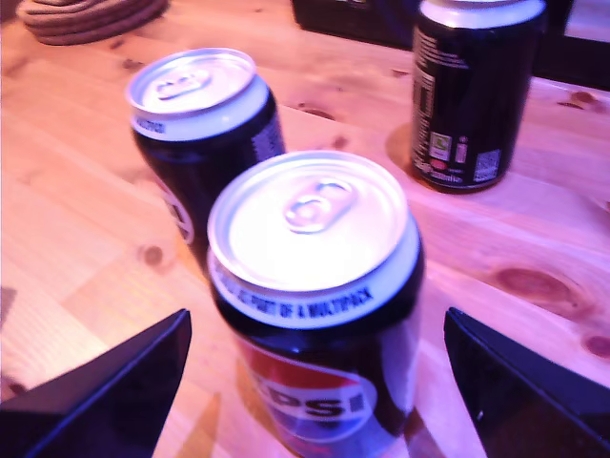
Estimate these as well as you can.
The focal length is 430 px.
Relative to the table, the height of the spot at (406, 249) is 11.0 cm.
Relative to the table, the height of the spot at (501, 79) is 7.8 cm.
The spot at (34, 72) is 0.0 cm above the table.
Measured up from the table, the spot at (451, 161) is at 2.7 cm.
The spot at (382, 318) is 10.2 cm above the table.
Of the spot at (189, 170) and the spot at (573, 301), the spot at (573, 301) is lower.
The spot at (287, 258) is 11.4 cm above the table.
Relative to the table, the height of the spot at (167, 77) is 11.4 cm.
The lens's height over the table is 19.5 cm.
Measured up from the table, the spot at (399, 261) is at 11.0 cm.
